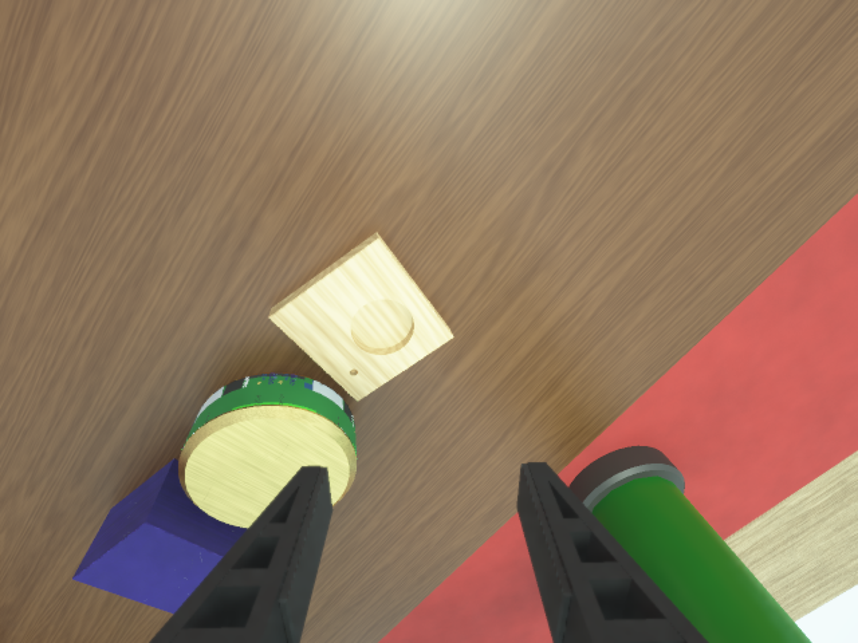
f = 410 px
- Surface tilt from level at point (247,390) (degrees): 90 degrees
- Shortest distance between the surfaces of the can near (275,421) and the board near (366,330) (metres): 0.007 metres
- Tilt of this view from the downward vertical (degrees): 30 degrees
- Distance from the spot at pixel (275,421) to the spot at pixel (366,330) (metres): 0.061 metres
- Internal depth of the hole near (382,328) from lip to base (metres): 0.007 metres
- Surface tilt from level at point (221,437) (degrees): 1 degree
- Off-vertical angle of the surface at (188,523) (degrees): 0 degrees
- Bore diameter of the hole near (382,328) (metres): 0.032 metres
